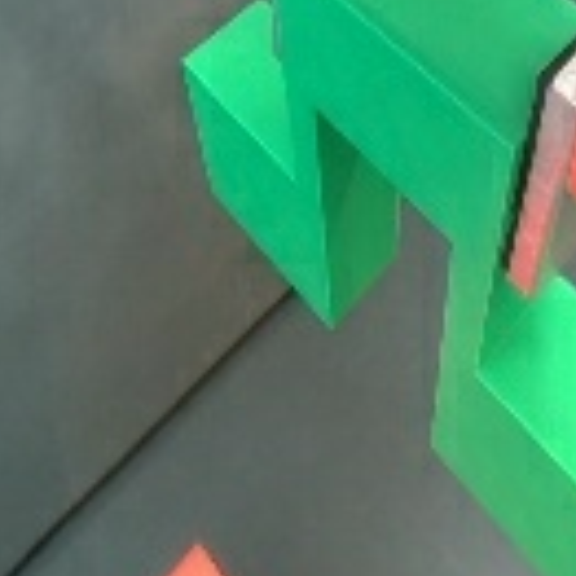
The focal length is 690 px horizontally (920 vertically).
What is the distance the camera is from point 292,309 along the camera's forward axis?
45.1 centimetres

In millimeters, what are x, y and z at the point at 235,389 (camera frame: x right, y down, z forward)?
(-31, 46, 429)

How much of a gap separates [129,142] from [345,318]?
0.501 feet

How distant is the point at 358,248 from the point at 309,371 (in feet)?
0.71

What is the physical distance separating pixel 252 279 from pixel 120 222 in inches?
3.30

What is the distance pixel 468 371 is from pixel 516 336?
0.047 feet

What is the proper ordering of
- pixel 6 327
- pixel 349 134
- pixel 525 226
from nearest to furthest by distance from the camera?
pixel 525 226, pixel 349 134, pixel 6 327

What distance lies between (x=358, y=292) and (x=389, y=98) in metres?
0.09

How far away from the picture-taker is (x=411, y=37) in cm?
13.3

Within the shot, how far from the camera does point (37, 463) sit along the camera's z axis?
388 mm

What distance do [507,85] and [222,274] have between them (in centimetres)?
31.5

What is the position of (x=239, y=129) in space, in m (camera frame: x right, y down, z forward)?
(-0.014, -0.037, 0.215)

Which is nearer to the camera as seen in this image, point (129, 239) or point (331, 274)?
point (331, 274)

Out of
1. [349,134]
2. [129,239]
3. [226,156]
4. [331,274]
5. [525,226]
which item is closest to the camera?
[525,226]

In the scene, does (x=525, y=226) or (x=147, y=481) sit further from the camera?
(x=147, y=481)

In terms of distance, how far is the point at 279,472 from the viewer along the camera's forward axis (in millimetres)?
400

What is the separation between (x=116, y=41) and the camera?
1.308 feet

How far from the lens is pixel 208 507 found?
1.299ft

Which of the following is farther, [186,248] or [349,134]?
[186,248]

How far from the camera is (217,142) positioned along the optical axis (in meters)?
0.23

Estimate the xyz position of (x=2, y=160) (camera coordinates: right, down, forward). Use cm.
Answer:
(-14.7, -5.0, 37.7)

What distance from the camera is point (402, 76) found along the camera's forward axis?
13.5cm

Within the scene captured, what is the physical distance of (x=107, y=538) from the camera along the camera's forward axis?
395 millimetres
